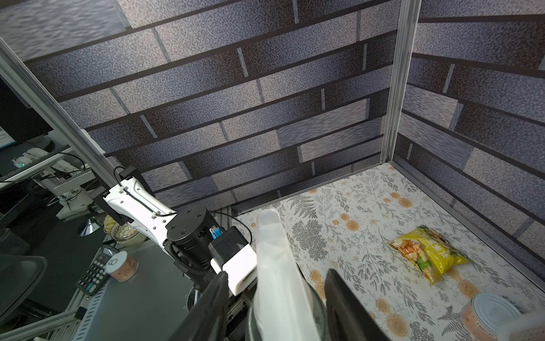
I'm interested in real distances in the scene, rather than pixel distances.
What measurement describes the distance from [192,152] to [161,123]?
0.12 metres

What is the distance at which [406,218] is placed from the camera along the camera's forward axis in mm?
621

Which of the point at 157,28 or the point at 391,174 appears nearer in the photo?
the point at 157,28

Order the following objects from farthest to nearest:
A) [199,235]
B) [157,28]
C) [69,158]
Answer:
[69,158]
[157,28]
[199,235]

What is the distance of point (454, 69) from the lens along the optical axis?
1.666 feet

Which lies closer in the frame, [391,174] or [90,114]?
[90,114]

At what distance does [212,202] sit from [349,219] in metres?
0.54

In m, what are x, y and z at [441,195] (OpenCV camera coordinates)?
(0.577, 0.075, 0.662)

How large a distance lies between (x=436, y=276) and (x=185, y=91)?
2.632ft

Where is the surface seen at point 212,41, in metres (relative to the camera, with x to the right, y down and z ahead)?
(-0.165, -0.321, 0.501)

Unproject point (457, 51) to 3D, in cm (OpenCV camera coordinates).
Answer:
(46.9, -28.9, 48.8)

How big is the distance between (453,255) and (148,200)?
2.324ft

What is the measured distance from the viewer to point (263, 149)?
711 mm

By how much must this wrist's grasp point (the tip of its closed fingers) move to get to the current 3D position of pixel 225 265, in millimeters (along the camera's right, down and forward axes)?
(-45, 28, 75)

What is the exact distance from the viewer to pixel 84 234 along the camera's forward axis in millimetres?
1059

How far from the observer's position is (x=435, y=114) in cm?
59.7

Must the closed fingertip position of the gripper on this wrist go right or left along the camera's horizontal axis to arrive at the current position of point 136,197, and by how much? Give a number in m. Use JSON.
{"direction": "left", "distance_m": 0.259}

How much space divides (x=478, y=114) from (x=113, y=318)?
116.8cm

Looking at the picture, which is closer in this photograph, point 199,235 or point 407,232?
point 199,235

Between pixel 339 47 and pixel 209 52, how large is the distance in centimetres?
38.6

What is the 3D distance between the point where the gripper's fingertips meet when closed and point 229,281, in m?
0.09

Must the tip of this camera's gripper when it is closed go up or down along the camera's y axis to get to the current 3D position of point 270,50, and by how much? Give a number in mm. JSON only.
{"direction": "up", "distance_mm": 373}

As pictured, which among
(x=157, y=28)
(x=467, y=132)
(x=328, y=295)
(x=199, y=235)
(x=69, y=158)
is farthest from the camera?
(x=69, y=158)

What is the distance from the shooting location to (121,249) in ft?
2.60

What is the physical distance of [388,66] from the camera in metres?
0.65

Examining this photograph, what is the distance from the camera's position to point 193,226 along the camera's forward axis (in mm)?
236

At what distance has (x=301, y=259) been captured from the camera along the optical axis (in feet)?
1.96
